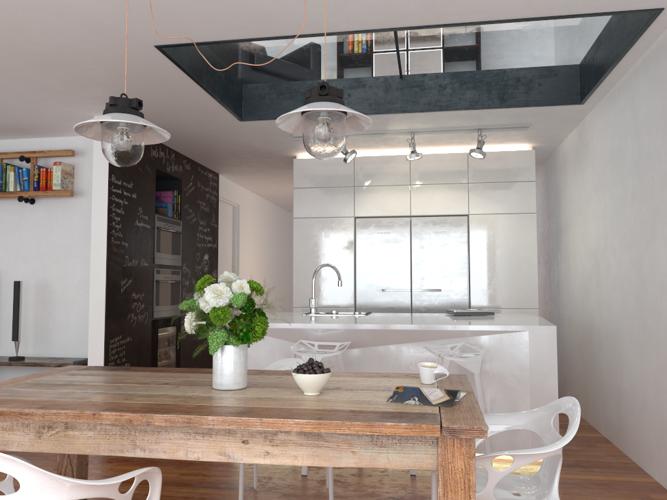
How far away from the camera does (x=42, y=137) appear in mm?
5344

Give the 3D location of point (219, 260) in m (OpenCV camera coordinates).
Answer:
(-1.45, 0.13, 7.36)

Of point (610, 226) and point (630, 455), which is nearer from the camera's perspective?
point (630, 455)

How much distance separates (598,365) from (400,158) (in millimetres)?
2638

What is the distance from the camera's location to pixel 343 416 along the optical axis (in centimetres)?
171

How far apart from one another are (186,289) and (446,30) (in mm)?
3749

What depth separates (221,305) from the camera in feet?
6.95

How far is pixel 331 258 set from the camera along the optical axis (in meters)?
5.85

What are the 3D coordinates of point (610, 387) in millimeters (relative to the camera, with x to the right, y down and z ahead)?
(1996, 992, 4160)

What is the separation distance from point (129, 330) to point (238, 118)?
2.02 metres

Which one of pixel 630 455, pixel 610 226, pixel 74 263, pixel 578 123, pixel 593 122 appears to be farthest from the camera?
pixel 74 263

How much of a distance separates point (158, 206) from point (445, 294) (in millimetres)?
2970

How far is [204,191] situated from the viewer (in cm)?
664

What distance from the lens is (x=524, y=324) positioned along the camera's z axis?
3.72 meters

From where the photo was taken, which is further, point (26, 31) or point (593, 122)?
point (593, 122)

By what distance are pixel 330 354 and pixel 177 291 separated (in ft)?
9.12

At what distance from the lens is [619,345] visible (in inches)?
156

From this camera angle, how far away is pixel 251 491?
10.4 ft

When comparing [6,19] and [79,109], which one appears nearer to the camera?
[6,19]

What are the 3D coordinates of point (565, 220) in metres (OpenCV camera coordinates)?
(2.20, -0.28, 5.46)

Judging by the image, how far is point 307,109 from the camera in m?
2.05

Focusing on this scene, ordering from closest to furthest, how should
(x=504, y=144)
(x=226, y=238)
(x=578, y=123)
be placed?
(x=578, y=123)
(x=504, y=144)
(x=226, y=238)

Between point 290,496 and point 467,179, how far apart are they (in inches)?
143
